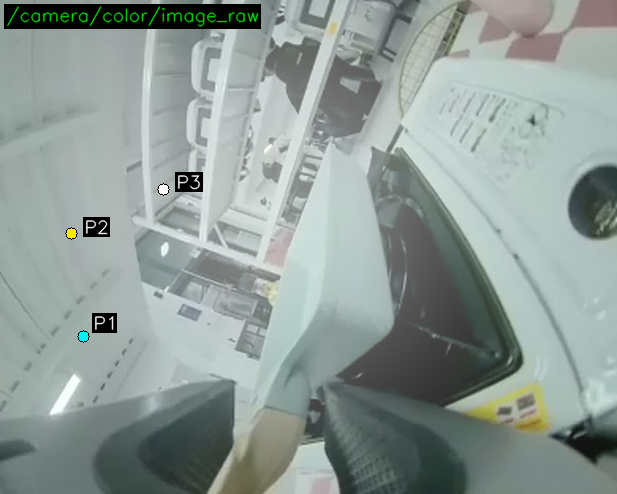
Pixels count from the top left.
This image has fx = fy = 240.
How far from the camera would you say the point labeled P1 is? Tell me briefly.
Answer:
I'd estimate 2.05 m.
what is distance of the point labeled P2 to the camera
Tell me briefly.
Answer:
The depth is 1.68 m.
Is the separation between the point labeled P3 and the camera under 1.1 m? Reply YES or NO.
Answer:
NO
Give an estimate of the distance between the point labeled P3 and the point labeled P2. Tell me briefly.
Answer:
Around 1.20 m.
